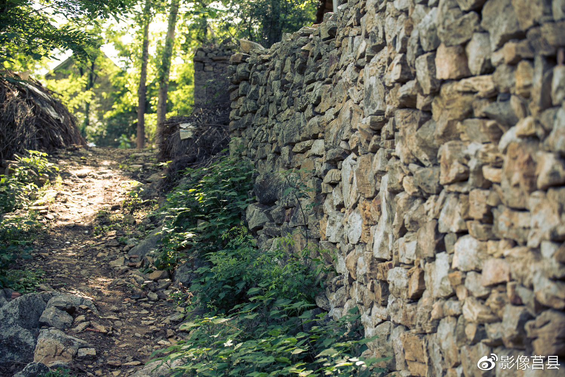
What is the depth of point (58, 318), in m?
3.965
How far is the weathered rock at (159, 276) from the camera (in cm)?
535.2
